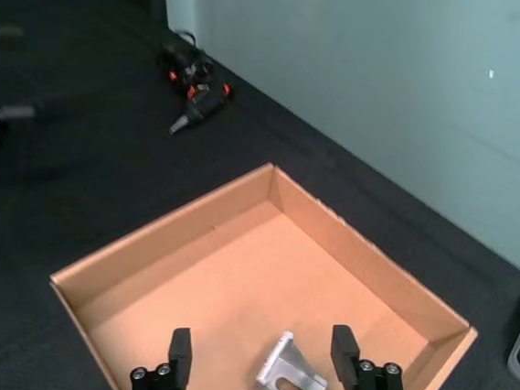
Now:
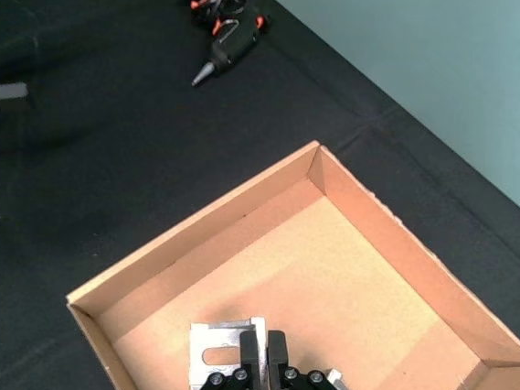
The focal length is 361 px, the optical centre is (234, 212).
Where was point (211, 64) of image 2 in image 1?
[185, 117]
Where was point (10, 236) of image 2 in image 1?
[4, 246]
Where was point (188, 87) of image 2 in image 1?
[167, 136]
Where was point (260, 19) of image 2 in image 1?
[227, 88]
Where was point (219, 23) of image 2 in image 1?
[193, 89]
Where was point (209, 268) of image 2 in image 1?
[182, 269]
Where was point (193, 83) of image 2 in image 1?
[171, 132]
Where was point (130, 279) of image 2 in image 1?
[110, 272]
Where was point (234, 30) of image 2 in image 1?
[206, 95]
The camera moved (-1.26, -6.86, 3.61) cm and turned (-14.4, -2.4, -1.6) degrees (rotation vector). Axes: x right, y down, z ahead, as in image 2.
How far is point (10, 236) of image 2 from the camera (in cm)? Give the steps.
Match in image 1: (4, 246)
Lens distortion: small
Without the rotation = (4, 246) rotated by (14.4, 2.4, 1.6) degrees = (23, 149)
Disparity in y = 149 - 236 = -87 px
Pixels from centre = 149 - 212 = -63 px
Depth = (focal length * move down - pixels from centre * move ahead) / disparity = (361 * (-6.86) - (-63) * 3.61) / (-87) = (-2476.46 - (-227.43)) / (-87) = -2249.03 / (-87) = 25.9 cm
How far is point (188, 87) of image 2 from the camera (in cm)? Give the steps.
Match in image 1: (167, 136)
Lens distortion: small
Without the rotation = (167, 136) rotated by (14.4, 2.4, 1.6) degrees = (181, 33)
Disparity in y = 33 - 87 = -54 px
Pixels from centre = 33 - 212 = -179 px
Depth = (focal length * move down - pixels from centre * move ahead) / disparity = (361 * (-6.86) - (-179) * 3.61) / (-54) = (-2476.46 - (-646.19)) / (-54) = -1830.27 / (-54) = 33.9 cm
